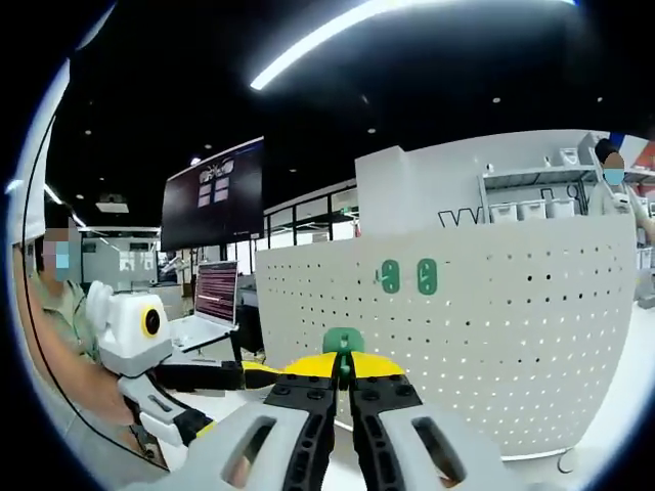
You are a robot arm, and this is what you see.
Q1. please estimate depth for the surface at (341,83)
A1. 176.4 centimetres

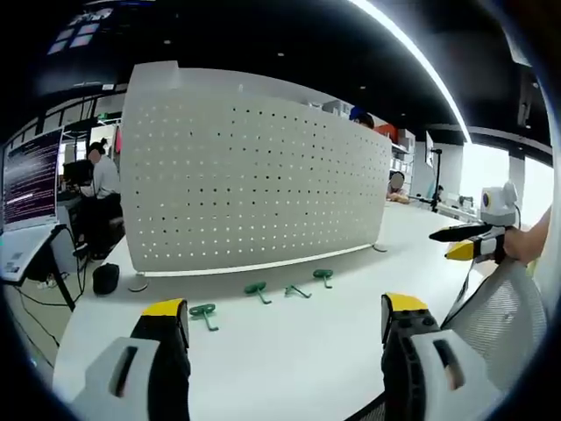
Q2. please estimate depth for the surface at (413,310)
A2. 7.2 centimetres

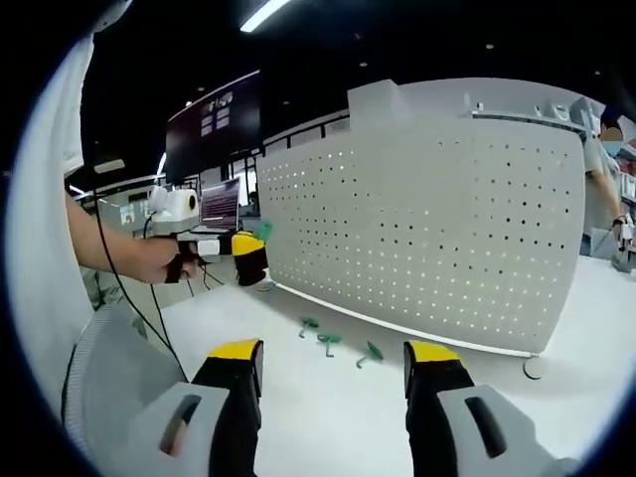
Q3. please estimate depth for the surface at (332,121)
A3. 354.5 centimetres

